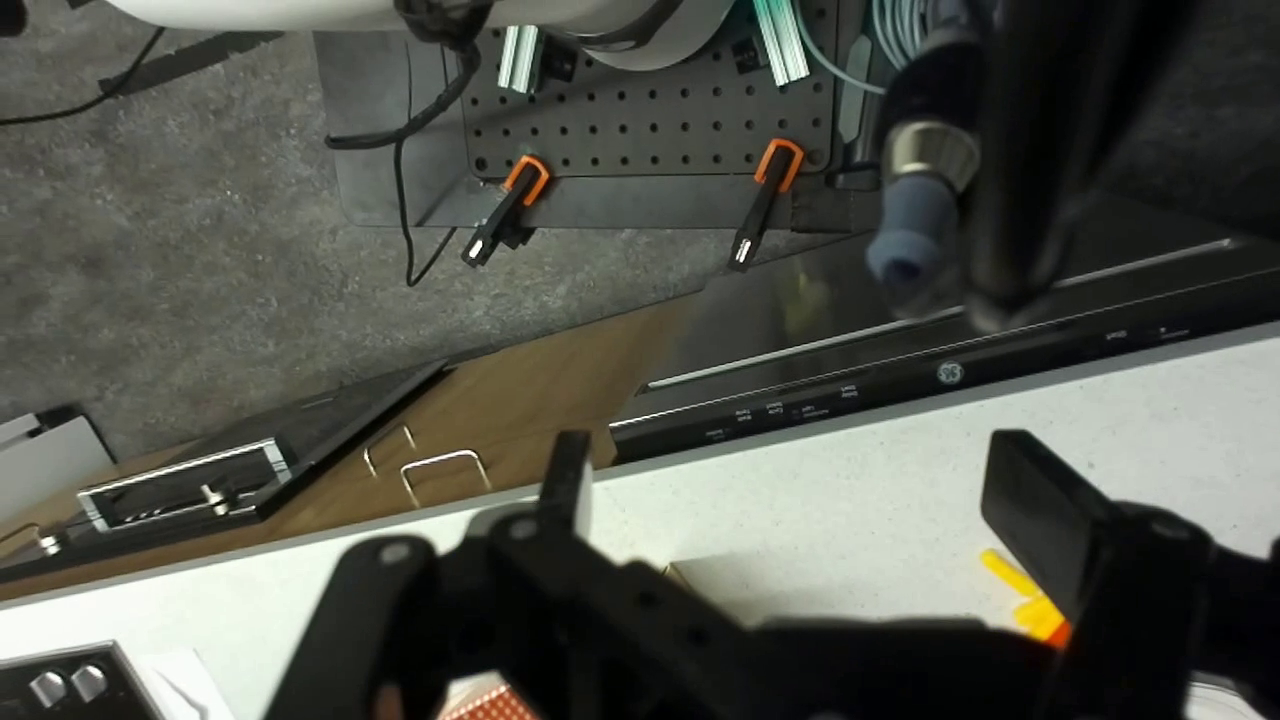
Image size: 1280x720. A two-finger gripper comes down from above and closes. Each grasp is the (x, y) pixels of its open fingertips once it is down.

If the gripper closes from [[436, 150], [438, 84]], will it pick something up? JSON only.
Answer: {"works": true}

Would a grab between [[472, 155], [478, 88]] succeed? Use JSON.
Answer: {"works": false, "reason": "finger_hits_object"}

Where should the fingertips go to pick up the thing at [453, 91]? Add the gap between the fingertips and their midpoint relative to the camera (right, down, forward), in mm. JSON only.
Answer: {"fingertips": [[417, 103], [433, 140]], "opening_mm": 31, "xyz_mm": [-176, -194, 594]}

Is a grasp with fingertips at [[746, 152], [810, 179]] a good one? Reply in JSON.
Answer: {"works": false, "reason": "off_balance"}

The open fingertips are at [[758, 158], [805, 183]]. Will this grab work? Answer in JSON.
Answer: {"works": false, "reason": "off_balance"}

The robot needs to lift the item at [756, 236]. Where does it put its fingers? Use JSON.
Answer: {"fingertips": [[738, 202], [784, 218]]}

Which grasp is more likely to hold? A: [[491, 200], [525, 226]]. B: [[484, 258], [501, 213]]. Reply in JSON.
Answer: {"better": "A", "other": "slips"}

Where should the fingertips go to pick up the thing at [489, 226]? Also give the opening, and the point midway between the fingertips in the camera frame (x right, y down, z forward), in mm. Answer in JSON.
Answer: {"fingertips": [[490, 196], [528, 223]], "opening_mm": 39, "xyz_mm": [-115, -130, 632]}

